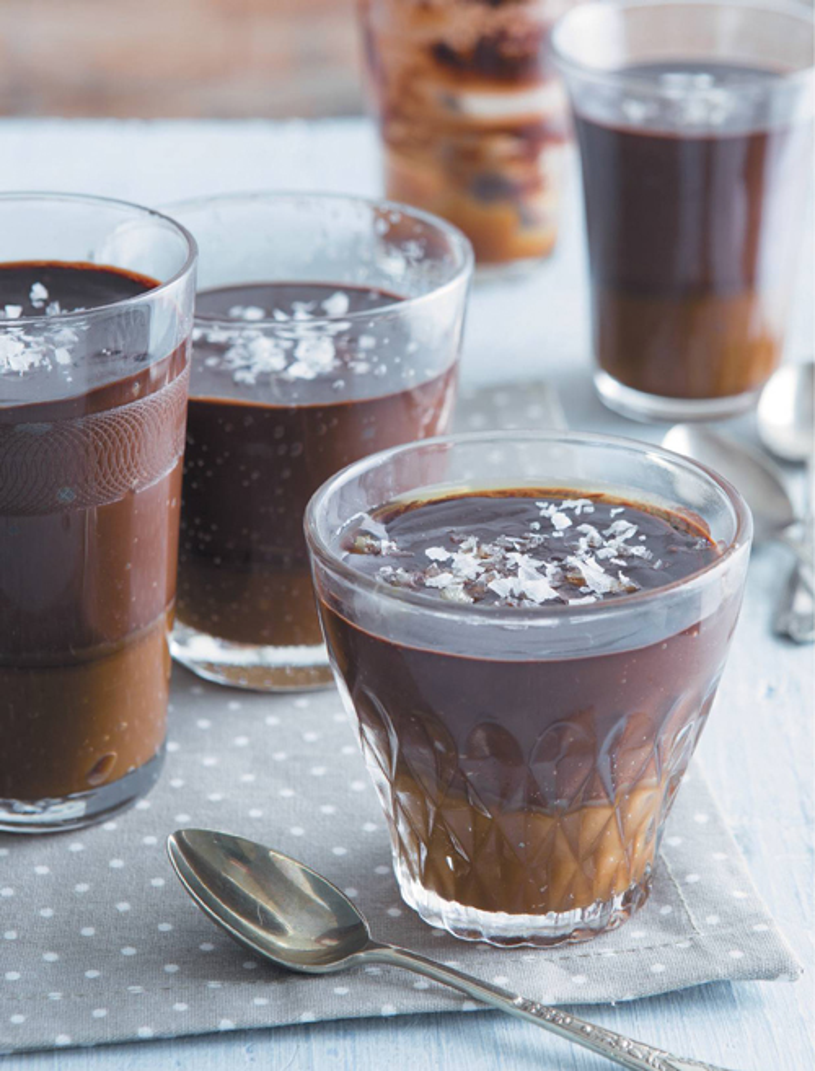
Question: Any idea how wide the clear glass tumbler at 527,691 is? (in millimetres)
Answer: 89 millimetres.

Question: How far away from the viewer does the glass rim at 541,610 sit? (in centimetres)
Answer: 38.8 centimetres.

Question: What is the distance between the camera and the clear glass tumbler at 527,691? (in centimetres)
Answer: 39.8 centimetres.

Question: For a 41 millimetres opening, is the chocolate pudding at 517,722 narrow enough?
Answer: No.

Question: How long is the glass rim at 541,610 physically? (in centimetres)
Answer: 7.6 centimetres.

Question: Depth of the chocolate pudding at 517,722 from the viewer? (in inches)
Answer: 15.8 inches.

